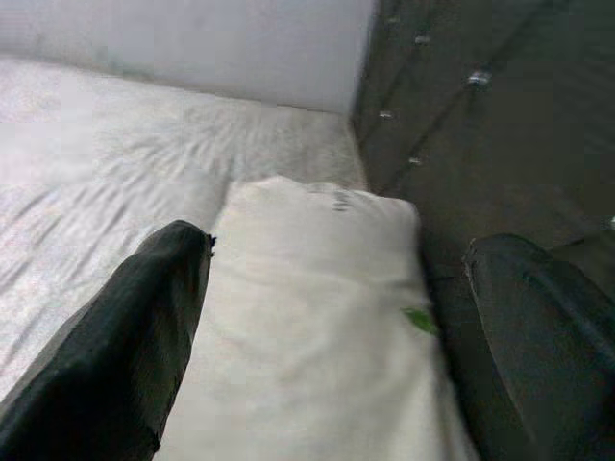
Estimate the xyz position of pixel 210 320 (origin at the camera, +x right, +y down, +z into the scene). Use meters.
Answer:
(-0.097, 0.095, 0.391)

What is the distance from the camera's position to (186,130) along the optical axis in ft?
3.421

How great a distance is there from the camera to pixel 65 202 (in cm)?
71.7

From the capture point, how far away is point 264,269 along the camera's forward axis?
44.8cm

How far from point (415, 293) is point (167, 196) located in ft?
1.787

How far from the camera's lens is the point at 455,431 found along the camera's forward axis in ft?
1.065

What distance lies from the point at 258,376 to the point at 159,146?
76.7 cm

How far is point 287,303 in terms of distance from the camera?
0.396 metres

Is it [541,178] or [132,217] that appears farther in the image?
[132,217]

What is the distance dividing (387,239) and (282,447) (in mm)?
309

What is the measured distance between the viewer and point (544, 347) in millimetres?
72

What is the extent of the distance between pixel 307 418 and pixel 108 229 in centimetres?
53.2

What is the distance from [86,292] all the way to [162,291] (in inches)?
22.80

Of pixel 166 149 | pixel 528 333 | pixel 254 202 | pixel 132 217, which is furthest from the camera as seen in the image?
pixel 166 149

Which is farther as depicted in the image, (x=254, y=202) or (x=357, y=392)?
(x=254, y=202)

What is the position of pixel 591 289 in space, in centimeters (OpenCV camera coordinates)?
(5.1, 1.2, 7.0)

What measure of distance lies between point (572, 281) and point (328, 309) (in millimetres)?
329

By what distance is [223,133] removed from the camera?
3.485 ft

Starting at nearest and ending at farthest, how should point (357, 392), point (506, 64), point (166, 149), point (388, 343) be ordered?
point (357, 392) → point (388, 343) → point (506, 64) → point (166, 149)

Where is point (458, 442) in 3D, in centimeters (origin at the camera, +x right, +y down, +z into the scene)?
(12.3, 17.7, 31.7)

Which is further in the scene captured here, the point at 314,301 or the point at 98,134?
the point at 98,134

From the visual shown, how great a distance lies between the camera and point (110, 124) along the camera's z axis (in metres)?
1.001

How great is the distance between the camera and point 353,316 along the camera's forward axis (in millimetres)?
389
